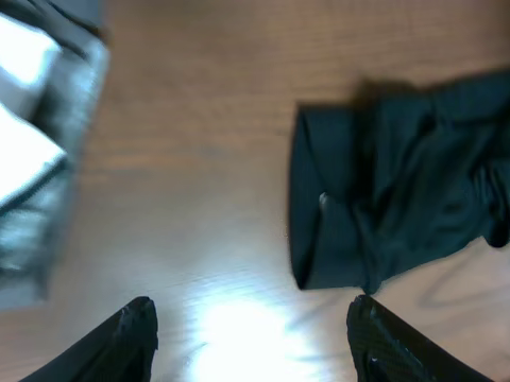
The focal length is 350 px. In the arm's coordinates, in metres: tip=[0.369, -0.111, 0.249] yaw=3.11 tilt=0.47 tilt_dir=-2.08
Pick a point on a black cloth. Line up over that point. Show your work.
Black cloth: pixel (438, 169)
Where the gripper would land: (192, 213)
Gap right in the picture: about 0.246 m
Gap up in the picture: about 0.049 m
Picture right, in the arm's axes = (cos(yaw), sin(yaw)) = (cos(3.11), sin(3.11)) = (-1.000, 0.032)
Picture up, in the arm's axes = (-sin(yaw), cos(yaw)) = (-0.032, -1.000)
Move = gap right * picture right + gap up * picture up = 0.246 * (-1.000, 0.032) + 0.049 * (-0.032, -1.000) = (-0.248, -0.041) m
New position = tip + move = (0.369, -0.111) + (-0.248, -0.041) = (0.121, -0.152) m
Distance to move = sqrt((-0.248)^2 + (-0.041)^2) = 0.251 m
Lined up before the move (within 0.02 m)? 0.251 >= 0.02, so no
